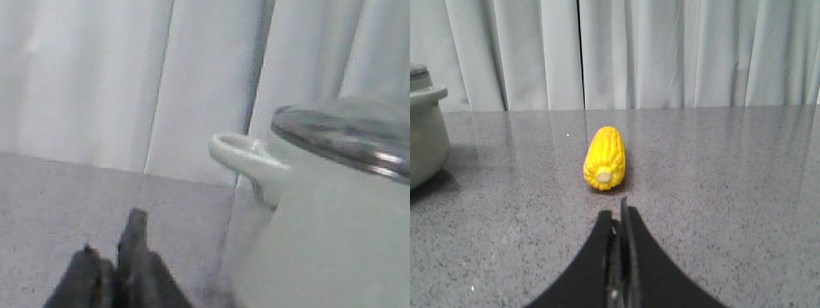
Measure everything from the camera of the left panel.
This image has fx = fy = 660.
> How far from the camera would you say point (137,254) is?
In camera coordinates, point (137,254) has a depth of 12.4 centimeters.
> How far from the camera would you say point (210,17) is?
In camera coordinates, point (210,17) has a depth of 76.7 centimeters.
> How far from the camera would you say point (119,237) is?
In camera coordinates, point (119,237) has a depth of 56.5 centimeters.
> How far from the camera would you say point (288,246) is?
In camera coordinates, point (288,246) has a depth of 36.2 centimeters.
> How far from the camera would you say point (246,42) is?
In camera coordinates, point (246,42) has a depth of 78.4 centimeters.
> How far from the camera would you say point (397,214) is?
In camera coordinates, point (397,214) has a depth of 31.9 centimeters.
